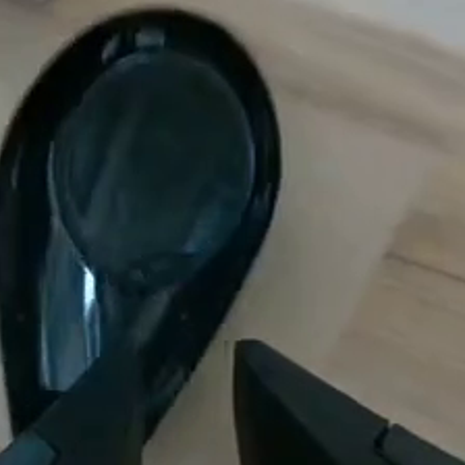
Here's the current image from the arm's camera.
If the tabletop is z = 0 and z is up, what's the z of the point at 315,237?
0.0 centimetres

